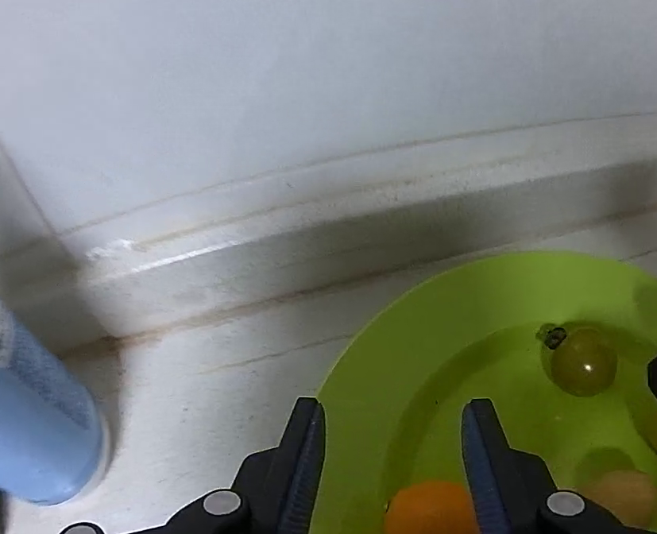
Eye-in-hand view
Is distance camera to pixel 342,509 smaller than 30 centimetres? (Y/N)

Y

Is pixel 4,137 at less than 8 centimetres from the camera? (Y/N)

N

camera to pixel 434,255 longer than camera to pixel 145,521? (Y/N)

Y

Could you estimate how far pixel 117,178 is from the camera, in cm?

17.8 centimetres

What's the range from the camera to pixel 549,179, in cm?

21.4 centimetres

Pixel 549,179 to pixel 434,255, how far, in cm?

6.8 centimetres

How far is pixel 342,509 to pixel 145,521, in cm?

8.5 centimetres

